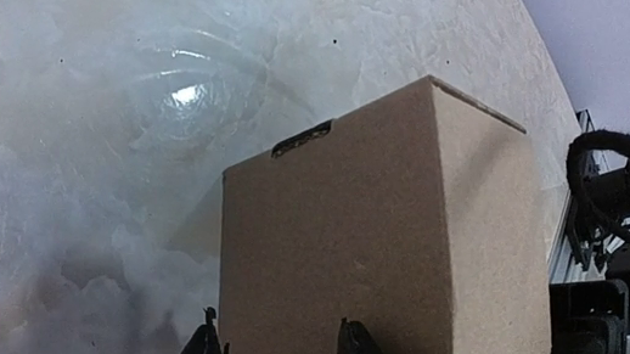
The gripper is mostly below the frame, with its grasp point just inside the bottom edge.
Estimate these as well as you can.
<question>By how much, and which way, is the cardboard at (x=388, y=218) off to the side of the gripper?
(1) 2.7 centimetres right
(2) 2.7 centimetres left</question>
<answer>1</answer>
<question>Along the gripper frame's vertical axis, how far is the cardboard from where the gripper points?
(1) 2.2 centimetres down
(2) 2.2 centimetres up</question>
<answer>2</answer>
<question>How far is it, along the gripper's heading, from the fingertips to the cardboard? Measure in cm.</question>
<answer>1.9 centimetres</answer>
